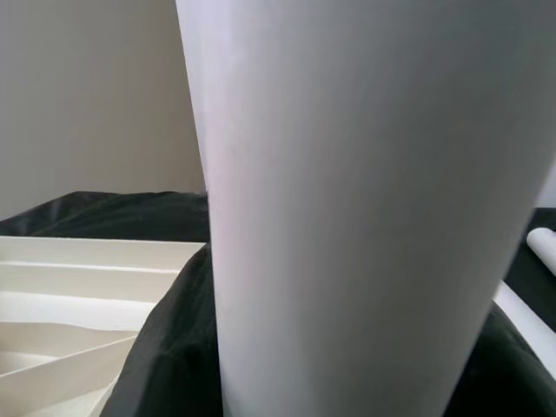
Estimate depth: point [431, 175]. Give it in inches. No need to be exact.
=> 2 inches
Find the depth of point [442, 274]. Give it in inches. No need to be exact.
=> 2 inches
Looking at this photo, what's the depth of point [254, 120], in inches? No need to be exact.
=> 2 inches
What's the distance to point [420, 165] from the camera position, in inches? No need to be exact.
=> 2 inches
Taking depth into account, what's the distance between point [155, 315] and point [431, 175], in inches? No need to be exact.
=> 2 inches
